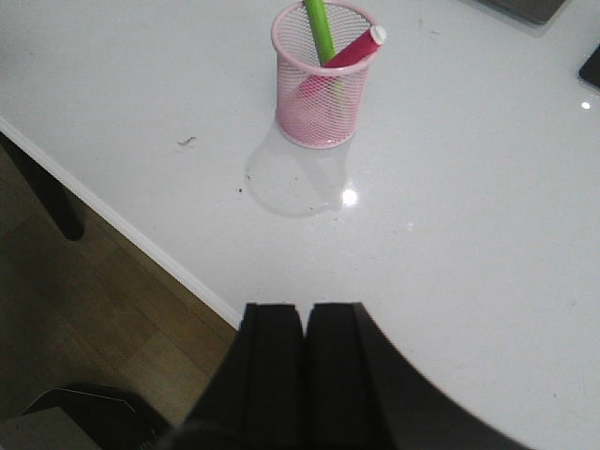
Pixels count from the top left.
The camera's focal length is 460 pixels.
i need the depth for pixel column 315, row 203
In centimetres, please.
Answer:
about 40.7 centimetres
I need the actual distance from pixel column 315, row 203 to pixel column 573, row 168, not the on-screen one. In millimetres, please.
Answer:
about 251 millimetres
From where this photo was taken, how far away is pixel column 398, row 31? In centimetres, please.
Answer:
about 53.1 centimetres
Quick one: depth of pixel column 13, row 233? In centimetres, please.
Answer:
about 118.5 centimetres
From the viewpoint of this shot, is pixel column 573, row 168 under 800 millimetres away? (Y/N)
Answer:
Y
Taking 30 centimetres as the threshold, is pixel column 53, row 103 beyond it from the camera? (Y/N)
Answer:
Y
